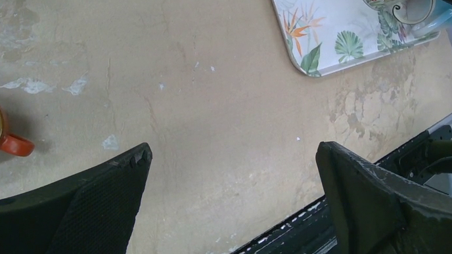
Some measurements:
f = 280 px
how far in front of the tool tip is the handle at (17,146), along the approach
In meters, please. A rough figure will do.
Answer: 0.04 meters
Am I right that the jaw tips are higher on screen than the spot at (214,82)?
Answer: Nope
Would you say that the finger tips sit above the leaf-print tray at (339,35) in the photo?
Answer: Nope
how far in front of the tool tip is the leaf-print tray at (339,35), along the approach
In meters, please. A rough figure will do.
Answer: 0.33 meters
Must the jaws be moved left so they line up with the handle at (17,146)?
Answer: Yep
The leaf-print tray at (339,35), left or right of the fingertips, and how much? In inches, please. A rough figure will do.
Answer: Right 6 inches
